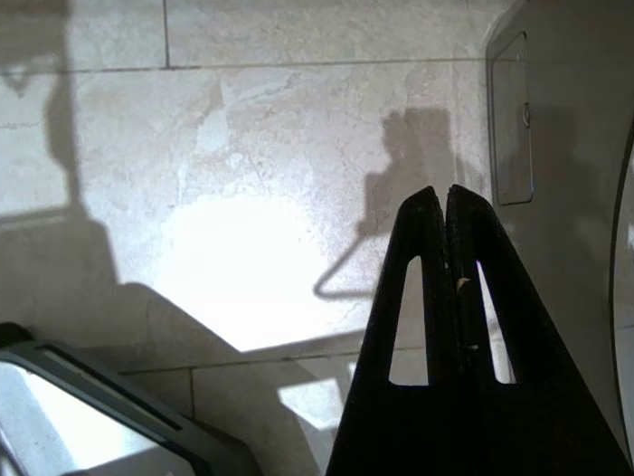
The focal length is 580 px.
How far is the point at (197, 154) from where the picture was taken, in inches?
26.4 in
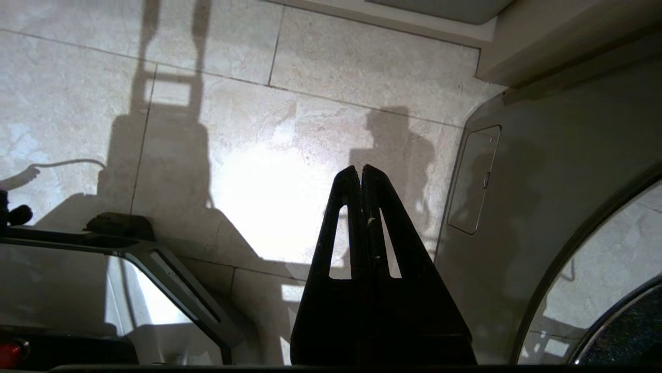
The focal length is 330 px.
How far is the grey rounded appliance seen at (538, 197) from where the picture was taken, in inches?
14.1 in
